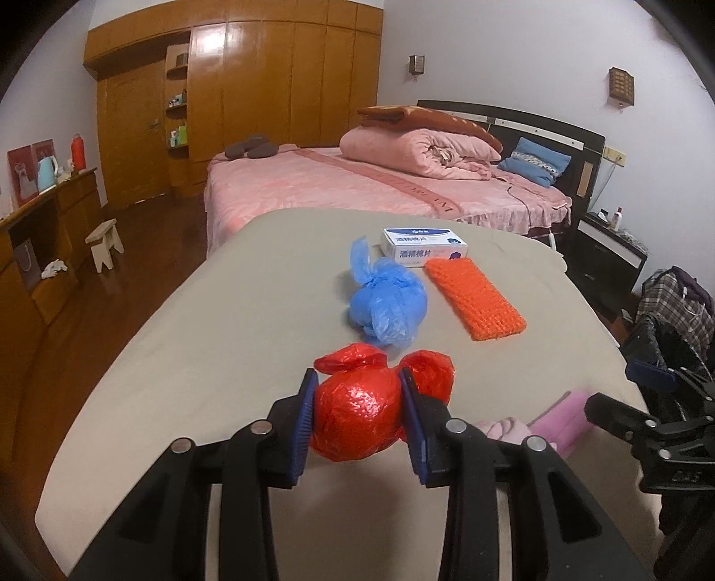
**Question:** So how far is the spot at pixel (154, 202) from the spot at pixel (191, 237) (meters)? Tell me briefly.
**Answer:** ~1.582m

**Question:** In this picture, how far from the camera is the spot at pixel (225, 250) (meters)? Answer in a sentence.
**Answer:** That's 0.343m.

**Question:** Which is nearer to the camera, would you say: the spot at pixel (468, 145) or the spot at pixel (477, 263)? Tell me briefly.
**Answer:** The spot at pixel (477, 263), by the look of it.

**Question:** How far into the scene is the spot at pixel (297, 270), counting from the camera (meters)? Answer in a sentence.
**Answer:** I'd estimate 0.309m.

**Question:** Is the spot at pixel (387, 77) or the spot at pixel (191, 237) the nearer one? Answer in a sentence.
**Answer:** It's the spot at pixel (191, 237).

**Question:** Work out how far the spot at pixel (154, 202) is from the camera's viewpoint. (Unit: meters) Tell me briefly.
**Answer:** Roughly 2.383m.

